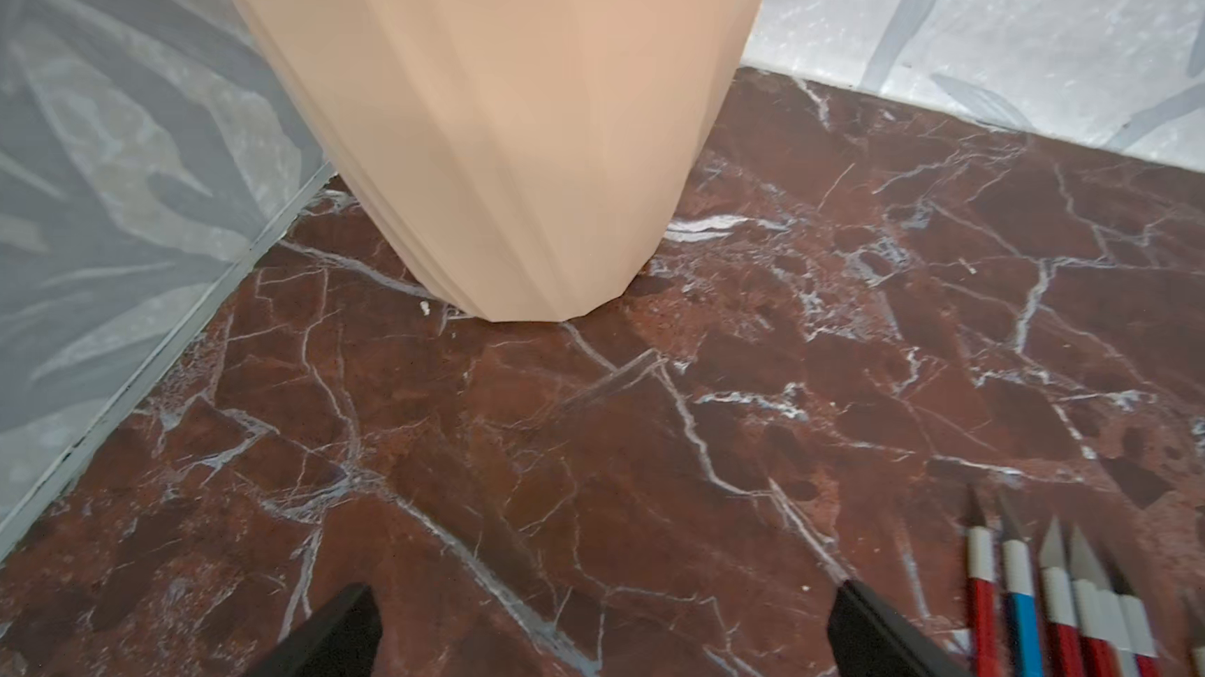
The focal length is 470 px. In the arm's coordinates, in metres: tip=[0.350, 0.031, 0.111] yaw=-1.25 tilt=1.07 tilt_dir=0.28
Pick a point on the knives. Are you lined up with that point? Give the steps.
Knives: pixel (1069, 648)
Going straight down, the gripper lands at: (584, 639)
Error right in the image ~ 0.189 m
Error up in the image ~ -0.004 m
Image right, in the arm's axes = (cos(yaw), sin(yaw)) = (cos(-1.25), sin(-1.25)) = (0.315, -0.949)
Image up, in the arm's axes = (-sin(yaw), cos(yaw)) = (0.949, 0.315)
Move = error right * image right + error up * image up = 0.189 * (0.315, -0.949) + (-0.004) * (0.949, 0.315) = (0.056, -0.181) m
Goal = tip + move = (0.350, 0.031) + (0.056, -0.181) = (0.406, -0.150) m
Length of the move = sqrt(0.056**2 + (-0.181)**2) = 0.189 m
Lined up (within 0.02 m)? 0.189 >= 0.02, so no
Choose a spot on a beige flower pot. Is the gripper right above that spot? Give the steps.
Beige flower pot: pixel (501, 102)
Going straight down, the gripper lands at: (584, 639)
Error right in the image ~ -0.028 m
Error up in the image ~ 0.105 m
Image right, in the arm's axes = (cos(yaw), sin(yaw)) = (cos(-1.25), sin(-1.25)) = (0.315, -0.949)
Image up, in the arm's axes = (-sin(yaw), cos(yaw)) = (0.949, 0.315)
Move = error right * image right + error up * image up = -0.028 * (0.315, -0.949) + 0.105 * (0.949, 0.315) = (0.091, 0.060) m
Goal = tip + move = (0.350, 0.031) + (0.091, 0.060) = (0.441, 0.091) m
Length of the move = sqrt(0.091**2 + 0.060**2) = 0.109 m
Lined up (within 0.02 m)? 0.109 >= 0.02, so no
